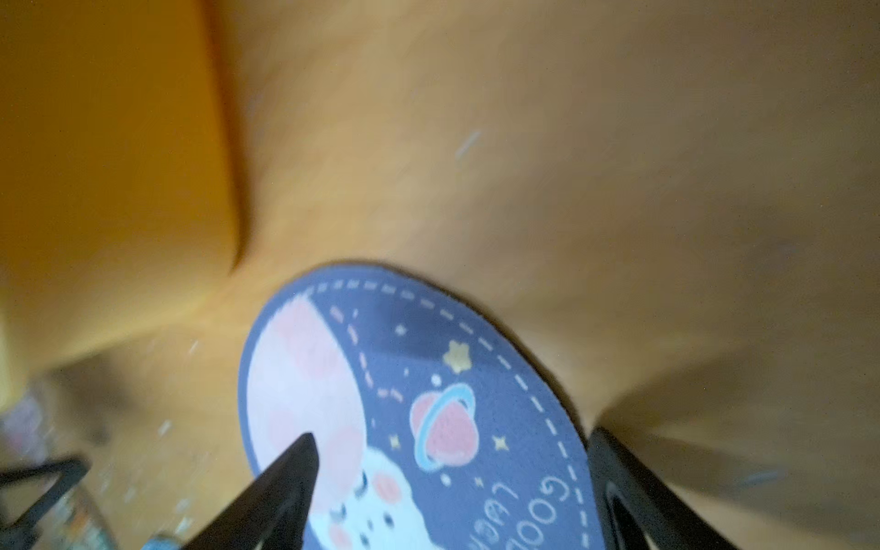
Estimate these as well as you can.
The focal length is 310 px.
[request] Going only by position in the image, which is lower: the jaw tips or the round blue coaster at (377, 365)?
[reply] the jaw tips
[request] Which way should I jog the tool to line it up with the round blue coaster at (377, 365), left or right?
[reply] left
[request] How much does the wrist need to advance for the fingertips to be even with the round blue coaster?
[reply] approximately 1.2 inches
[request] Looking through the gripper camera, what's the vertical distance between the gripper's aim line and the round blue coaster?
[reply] up: 0.2 inches
